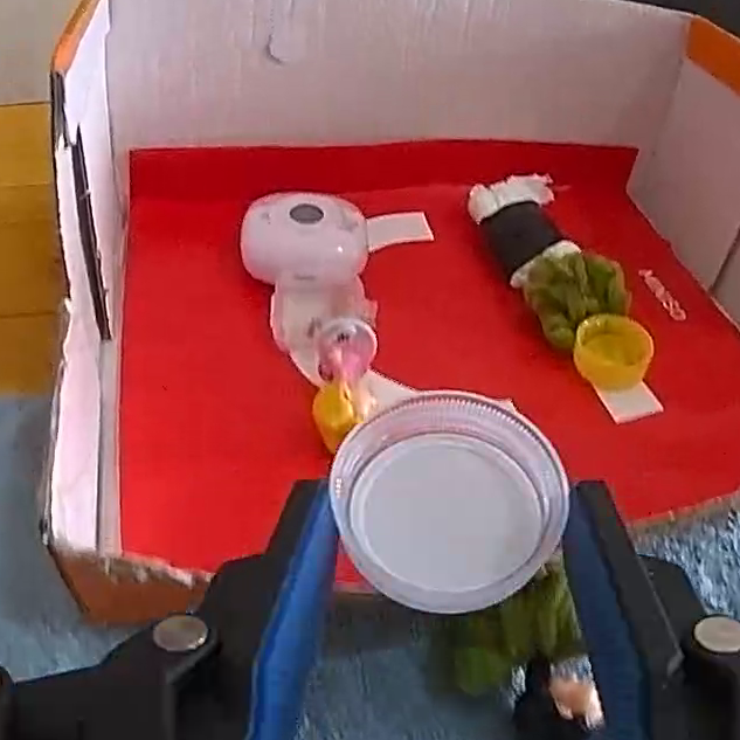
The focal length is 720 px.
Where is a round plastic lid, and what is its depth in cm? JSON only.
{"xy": [451, 516], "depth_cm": 13.0}
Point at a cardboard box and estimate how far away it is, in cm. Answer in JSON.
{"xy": [379, 45], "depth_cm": 29.8}
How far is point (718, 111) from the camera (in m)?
0.319
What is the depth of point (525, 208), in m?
0.320
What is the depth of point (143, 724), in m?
0.061
